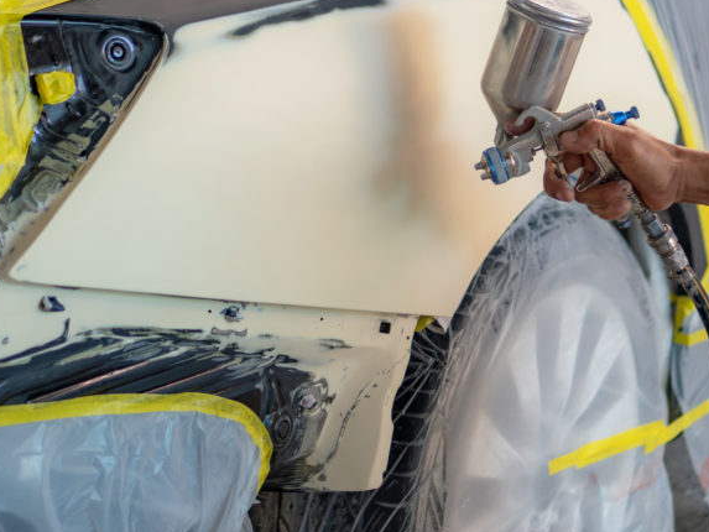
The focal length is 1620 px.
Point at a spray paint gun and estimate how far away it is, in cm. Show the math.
Pixel: (535, 98)
Edge pixels: (505, 4), (683, 286)
Size in the image = √((683 − 505)² + (286 − 4)²) = 333 px
Real size ≈ 31.1 cm
Depth = focal length × real size ÷ size in the image = 1620 × 31.1 ÷ 333 = 151.3 cm
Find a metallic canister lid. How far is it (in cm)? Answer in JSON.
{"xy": [550, 10], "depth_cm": 146.5}
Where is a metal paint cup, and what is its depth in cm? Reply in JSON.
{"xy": [532, 53], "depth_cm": 148.1}
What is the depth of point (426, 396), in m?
1.65
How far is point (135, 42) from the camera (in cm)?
137.0
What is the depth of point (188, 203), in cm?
141.0
